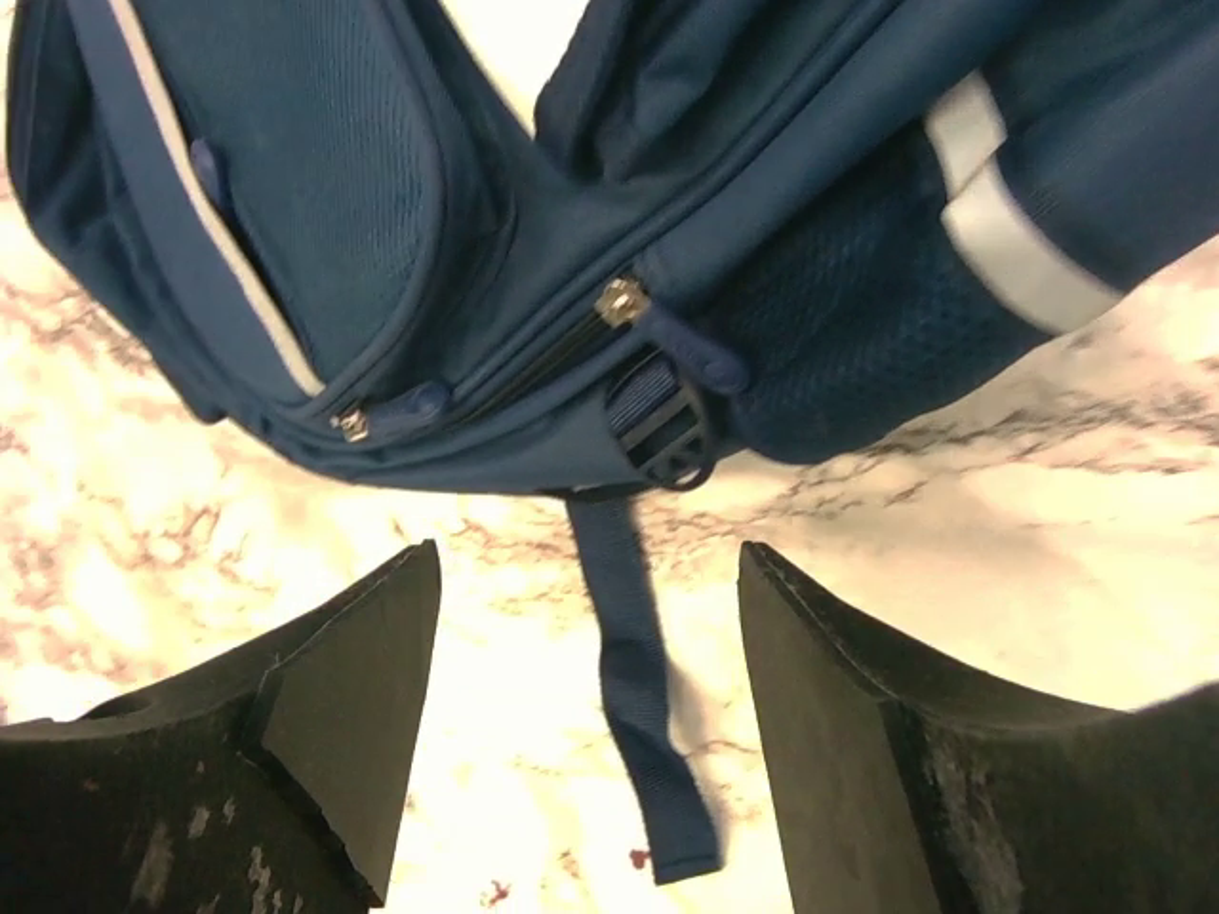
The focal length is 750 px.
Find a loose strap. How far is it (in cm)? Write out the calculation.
Location: (639, 705)
Edges: (589, 502), (689, 877)
Apparent size = √((689 - 589)² + (877 - 502)²) = 388 px
Actual size ≈ 13.7 cm
Distance = focal length · actual size / apparent size = 750 · 13.7 / 388 = 26.5 cm
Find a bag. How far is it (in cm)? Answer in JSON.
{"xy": [572, 229], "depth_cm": 17.1}
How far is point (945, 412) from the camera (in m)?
0.20
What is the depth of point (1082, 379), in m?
0.19
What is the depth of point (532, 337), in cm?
19.1
